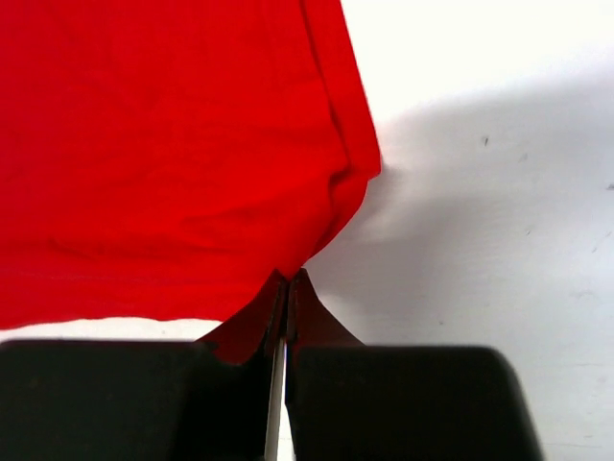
<question>Quick one: depth of the spot at (x=84, y=177)? (in mm) Leave out the unit.</question>
<answer>211</answer>
<question>So how far away from us is the spot at (x=364, y=131) in this picture? (in mm) Leave out the unit.</question>
<answer>162</answer>
<question>For this image, determine the depth of the t-shirt seen at (x=163, y=154). (in mm) Leave out the unit.</question>
<answer>193</answer>
<question>From the camera's point of view, is the spot at (x=49, y=49) more than 80 millimetres away? (Y/N)</question>
<answer>Y</answer>
<question>Next, the distance between the spot at (x=364, y=131) and the t-shirt seen at (x=163, y=154). (in mm) Leave out the unit.</question>
<answer>104</answer>
<question>How far back from the lens is the spot at (x=267, y=75)? (in mm) Leave out the unit.</question>
<answer>166</answer>
<question>Work out how far the spot at (x=495, y=201) is from the camera's viewpoint. (in mm) Leave out the unit.</question>
<answer>160</answer>
